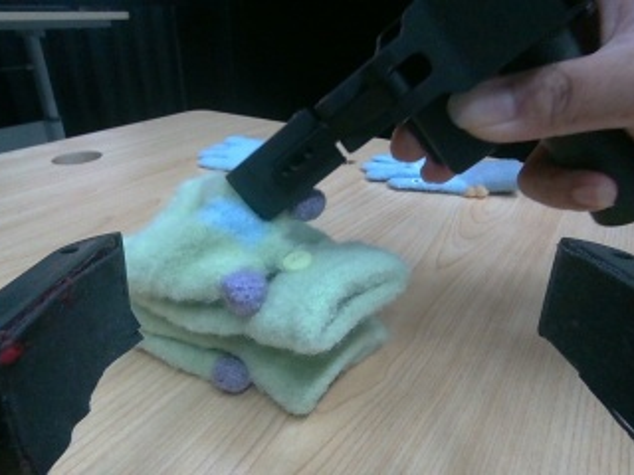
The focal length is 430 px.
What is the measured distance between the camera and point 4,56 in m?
1.372

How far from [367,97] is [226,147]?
13.25 inches

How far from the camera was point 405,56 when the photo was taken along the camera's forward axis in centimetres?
12.7

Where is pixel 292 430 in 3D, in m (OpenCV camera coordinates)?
(-0.009, 0.070, 0.156)

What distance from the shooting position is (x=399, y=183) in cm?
36.5

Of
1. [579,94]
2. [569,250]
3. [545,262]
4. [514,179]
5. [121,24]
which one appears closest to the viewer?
[569,250]

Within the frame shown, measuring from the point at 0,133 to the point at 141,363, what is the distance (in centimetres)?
164.5

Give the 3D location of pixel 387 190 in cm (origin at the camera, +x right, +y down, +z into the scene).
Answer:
(5.9, -3.9, 36.8)

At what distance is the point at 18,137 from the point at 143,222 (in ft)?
5.000

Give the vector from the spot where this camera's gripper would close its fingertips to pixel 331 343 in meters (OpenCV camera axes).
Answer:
(0.001, 0.029, 0.034)

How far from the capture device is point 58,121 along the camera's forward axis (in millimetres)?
1547

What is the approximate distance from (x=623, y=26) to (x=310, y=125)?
0.340 ft

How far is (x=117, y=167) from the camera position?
416 mm

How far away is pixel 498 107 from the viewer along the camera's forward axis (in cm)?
13.7

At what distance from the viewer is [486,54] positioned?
126 millimetres

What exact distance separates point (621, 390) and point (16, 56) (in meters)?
1.824

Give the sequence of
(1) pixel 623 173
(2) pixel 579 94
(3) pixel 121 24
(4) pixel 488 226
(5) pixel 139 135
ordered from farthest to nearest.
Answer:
(3) pixel 121 24 > (5) pixel 139 135 > (4) pixel 488 226 > (1) pixel 623 173 > (2) pixel 579 94

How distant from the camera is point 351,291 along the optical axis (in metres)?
0.156

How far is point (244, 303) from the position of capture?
143 millimetres

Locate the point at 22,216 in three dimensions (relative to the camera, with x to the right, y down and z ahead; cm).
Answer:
(-22.2, -1.6, 31.2)

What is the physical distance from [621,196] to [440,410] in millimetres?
103

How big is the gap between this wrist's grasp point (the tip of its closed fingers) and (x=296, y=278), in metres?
0.040

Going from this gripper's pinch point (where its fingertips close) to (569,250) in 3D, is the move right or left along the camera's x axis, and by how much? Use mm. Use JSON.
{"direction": "right", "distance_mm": 46}

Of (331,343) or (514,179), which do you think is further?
(514,179)

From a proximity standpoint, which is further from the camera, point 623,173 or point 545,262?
point 545,262

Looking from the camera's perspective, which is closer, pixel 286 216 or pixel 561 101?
pixel 561 101

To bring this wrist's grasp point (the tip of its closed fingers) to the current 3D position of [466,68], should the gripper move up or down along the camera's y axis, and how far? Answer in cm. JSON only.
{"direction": "up", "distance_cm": 5.7}
